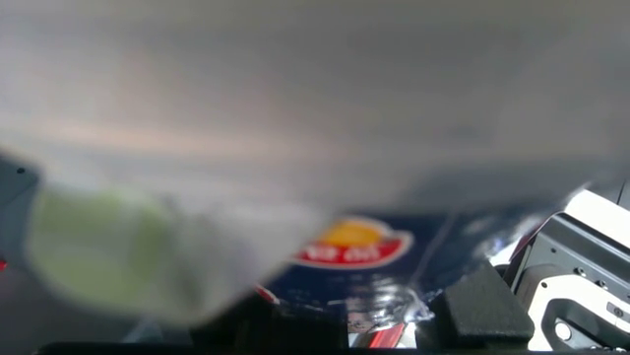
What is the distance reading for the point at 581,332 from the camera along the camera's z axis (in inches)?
14.38

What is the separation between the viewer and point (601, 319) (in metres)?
0.36

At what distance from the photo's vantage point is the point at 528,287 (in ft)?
1.25

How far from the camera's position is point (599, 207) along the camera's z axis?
0.42 metres

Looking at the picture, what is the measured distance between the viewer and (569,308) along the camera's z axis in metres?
0.37

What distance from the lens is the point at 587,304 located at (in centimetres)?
37.2

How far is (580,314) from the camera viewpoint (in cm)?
36.9

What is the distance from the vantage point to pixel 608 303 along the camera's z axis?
14.66 inches

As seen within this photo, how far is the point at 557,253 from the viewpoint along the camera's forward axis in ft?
1.35
